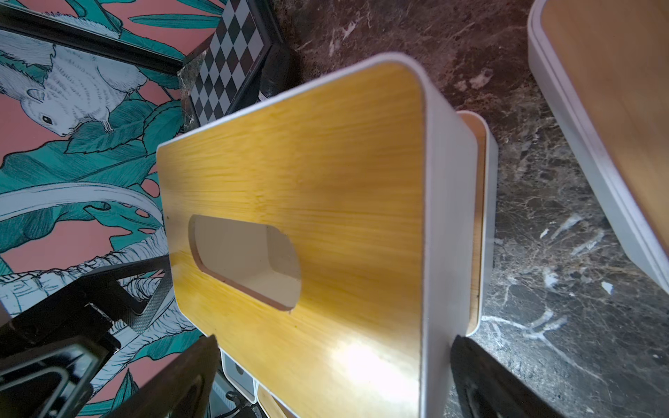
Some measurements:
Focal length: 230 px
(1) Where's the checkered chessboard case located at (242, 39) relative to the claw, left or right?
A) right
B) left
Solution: B
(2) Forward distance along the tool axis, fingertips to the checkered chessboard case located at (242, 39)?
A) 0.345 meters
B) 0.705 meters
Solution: A
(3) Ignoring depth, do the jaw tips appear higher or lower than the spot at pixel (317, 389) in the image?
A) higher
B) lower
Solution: A
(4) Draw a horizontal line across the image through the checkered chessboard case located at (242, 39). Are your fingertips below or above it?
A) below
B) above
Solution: A
